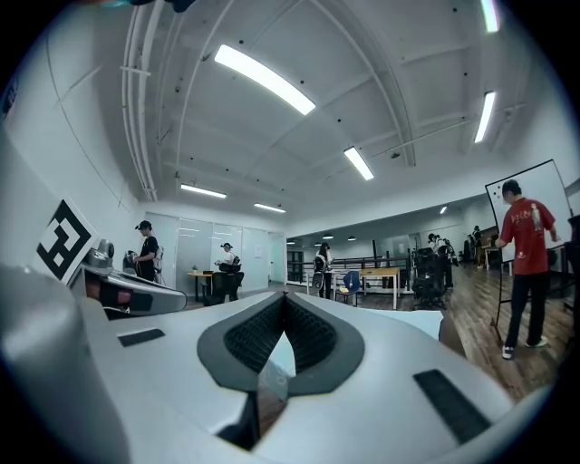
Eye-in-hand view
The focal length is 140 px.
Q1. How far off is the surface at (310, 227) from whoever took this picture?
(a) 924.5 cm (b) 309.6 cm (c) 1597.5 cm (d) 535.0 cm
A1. (d)

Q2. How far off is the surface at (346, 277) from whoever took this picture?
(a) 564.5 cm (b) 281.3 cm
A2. (b)

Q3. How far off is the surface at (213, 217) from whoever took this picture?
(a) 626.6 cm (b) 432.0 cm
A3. (b)

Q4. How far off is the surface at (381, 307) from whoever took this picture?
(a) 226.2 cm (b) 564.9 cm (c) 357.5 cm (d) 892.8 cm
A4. (a)

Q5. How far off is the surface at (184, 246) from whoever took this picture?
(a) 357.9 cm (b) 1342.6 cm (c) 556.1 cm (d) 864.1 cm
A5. (a)

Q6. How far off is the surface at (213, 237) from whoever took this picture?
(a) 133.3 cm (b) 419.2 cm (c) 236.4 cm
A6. (b)

